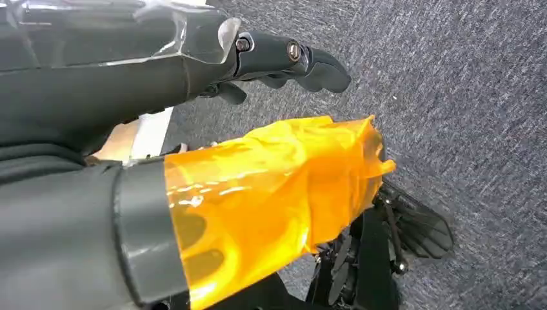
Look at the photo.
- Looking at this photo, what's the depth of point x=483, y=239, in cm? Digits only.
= 28.8
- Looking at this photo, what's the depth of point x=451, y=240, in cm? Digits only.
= 30.4
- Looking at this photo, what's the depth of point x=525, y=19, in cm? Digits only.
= 25.8
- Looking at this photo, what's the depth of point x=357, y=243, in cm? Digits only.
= 25.0
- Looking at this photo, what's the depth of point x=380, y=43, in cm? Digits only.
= 33.4
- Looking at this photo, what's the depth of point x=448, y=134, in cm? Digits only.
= 30.4
